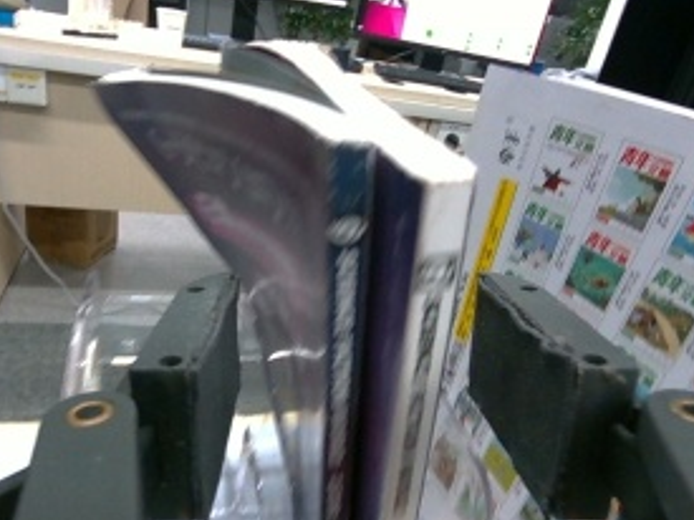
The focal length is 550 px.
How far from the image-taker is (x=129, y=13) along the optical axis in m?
1.662

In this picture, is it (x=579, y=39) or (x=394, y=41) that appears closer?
(x=394, y=41)

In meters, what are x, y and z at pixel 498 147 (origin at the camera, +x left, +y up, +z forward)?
(-0.073, 0.054, 0.271)

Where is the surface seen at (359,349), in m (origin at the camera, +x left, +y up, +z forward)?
(-0.002, -0.015, 0.093)

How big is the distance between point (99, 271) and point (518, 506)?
1762 millimetres

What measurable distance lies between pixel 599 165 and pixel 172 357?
212 millimetres

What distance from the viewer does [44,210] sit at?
1.659 meters

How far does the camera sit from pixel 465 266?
0.299m

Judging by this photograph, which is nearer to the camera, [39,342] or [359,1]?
[39,342]

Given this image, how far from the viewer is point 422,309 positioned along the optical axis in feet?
0.271

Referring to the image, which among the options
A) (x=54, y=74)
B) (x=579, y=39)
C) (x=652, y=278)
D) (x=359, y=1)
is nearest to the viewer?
(x=652, y=278)

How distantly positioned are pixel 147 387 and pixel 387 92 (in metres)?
1.503

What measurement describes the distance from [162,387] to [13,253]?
1827 mm

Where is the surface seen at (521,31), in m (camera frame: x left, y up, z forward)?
(-0.561, 0.740, 1.828)

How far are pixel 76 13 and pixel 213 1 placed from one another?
1.409 ft

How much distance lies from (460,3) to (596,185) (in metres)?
1.726

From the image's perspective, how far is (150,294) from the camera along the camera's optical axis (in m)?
1.717

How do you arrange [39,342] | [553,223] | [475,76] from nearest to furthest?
[553,223], [39,342], [475,76]

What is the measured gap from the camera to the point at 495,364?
0.312ft

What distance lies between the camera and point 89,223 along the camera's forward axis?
5.642ft

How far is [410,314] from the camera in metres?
0.083

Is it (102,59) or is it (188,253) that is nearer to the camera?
(102,59)

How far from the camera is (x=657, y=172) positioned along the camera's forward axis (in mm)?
215
